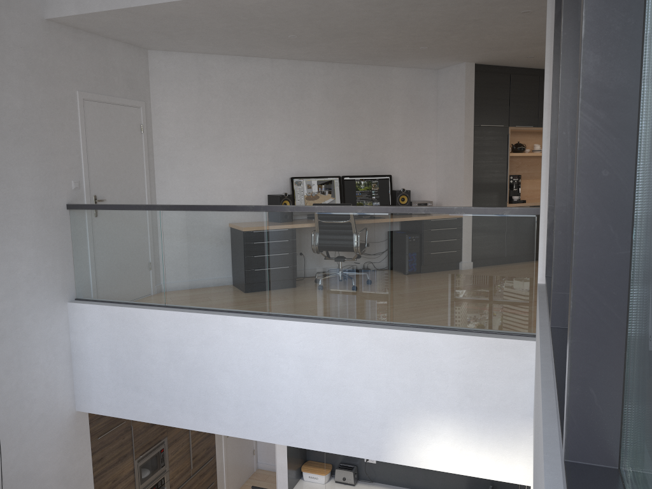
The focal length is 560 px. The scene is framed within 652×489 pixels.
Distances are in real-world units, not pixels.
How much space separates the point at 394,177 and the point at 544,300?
15.0 feet

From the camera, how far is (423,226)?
4082 millimetres

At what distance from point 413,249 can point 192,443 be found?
15.2 feet

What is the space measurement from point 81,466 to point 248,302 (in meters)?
2.50

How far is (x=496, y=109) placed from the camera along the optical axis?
753 centimetres

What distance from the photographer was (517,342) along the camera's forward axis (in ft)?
12.7

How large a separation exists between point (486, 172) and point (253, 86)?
3.27 meters

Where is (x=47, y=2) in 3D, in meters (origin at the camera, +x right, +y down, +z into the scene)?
(-2.39, -2.07, 4.84)

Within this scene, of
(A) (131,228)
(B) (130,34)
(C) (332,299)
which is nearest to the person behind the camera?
(C) (332,299)

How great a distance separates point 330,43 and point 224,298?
3.03 m

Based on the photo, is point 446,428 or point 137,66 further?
point 137,66

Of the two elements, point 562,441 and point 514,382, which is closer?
point 562,441

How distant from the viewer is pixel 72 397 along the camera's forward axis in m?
5.30

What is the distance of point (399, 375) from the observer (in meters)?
4.19

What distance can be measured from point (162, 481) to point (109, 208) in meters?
3.54

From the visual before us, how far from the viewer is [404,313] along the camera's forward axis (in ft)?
13.8

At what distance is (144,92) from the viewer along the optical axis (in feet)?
20.1

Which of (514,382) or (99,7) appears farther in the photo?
(99,7)

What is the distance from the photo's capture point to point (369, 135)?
7.44 m

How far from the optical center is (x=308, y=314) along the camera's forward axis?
449cm

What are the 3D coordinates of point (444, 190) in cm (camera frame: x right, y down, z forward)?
(164, -75, 783)

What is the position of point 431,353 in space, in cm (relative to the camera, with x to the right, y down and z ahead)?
(76, 79, 408)

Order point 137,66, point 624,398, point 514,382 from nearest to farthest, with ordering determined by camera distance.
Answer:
1. point 624,398
2. point 514,382
3. point 137,66
